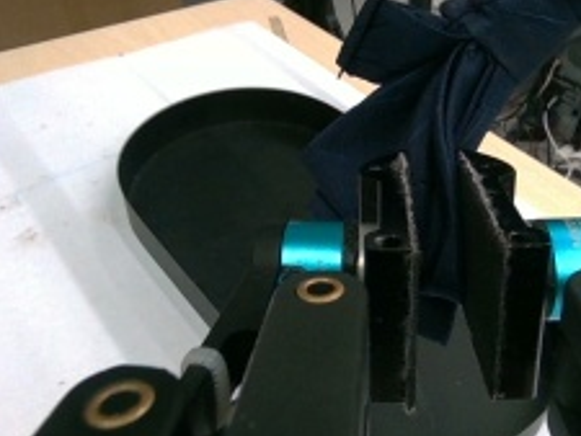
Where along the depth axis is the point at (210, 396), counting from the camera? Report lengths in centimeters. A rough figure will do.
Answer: about 7 cm
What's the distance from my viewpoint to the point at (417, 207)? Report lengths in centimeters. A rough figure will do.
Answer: about 11 cm
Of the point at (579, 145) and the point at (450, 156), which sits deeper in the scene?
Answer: the point at (579, 145)
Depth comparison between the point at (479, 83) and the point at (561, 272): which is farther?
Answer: the point at (479, 83)
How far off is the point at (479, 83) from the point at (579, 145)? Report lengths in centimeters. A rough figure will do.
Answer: about 157 cm
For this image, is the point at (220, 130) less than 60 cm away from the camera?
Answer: yes
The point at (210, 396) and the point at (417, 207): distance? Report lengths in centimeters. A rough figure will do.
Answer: about 6 cm
